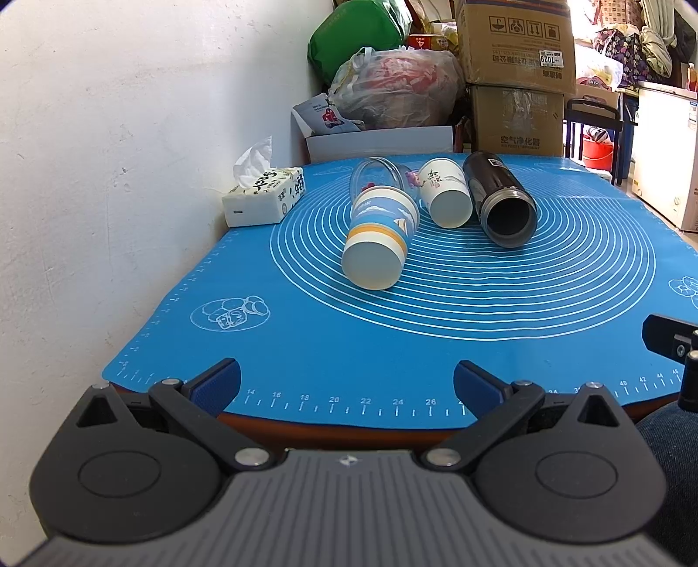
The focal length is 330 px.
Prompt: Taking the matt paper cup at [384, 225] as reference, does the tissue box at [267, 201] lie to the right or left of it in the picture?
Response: Left.

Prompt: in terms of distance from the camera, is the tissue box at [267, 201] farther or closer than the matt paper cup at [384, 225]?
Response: Farther.

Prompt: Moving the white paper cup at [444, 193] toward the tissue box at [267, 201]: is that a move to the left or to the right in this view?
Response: Left.

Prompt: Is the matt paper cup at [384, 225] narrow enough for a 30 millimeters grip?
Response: Nope.

